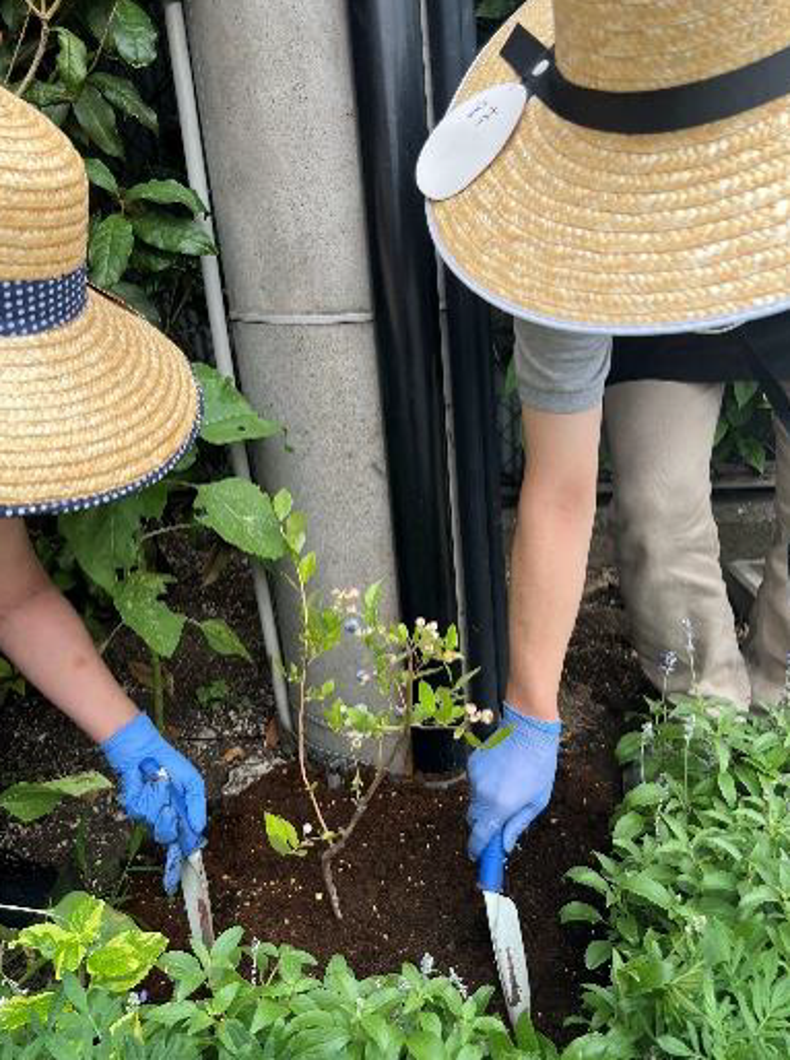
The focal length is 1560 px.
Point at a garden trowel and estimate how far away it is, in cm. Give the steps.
Location: (504, 931)
Endpoints: (491, 840), (514, 1025)
Size in the image = sqrt((514 - 491)**2 + (1025 - 840)**2) = 186 px
True size ~ 20.2 cm
Distance from the camera = focal length * true size / size in the image = 1560 * 20.2 / 186 = 169.4 cm
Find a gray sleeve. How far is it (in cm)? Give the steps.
Location: (560, 368)
Endpoints: (514, 351), (605, 382)
Size in the image = sqrt((605 - 514)**2 + (382 - 351)**2) = 96 px
True size ~ 9.9 cm
Distance from the camera = focal length * true size / size in the image = 1560 * 9.9 / 96 = 160.9 cm
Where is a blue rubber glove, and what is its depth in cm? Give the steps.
Location: (157, 790)
Endpoints: (128, 722), (176, 887)
Size in the image = sqrt((176 - 128)**2 + (887 - 722)**2) = 172 px
True size ~ 19.3 cm
Distance from the camera = focal length * true size / size in the image = 1560 * 19.3 / 172 = 175.0 cm
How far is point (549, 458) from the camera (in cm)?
165.5
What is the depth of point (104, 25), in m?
1.777
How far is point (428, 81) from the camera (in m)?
1.761
